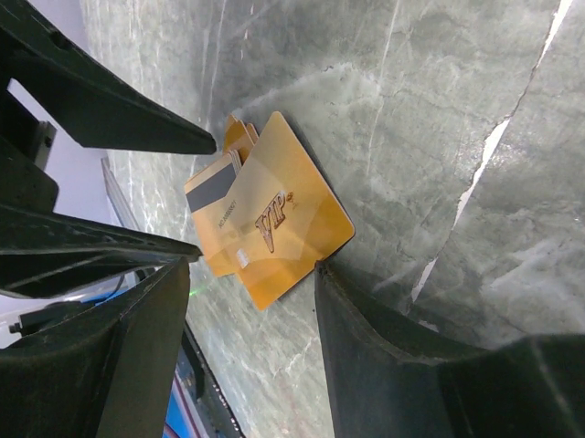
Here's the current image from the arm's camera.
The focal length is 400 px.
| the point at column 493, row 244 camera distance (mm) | 92 |
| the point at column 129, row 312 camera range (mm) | 88 |
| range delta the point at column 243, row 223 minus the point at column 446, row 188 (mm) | 88 |
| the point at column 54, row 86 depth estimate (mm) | 159 |
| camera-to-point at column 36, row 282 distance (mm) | 170 |
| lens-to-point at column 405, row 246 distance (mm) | 115 |
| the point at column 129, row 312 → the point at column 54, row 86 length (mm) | 123 |
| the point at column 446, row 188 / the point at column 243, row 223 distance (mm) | 107 |
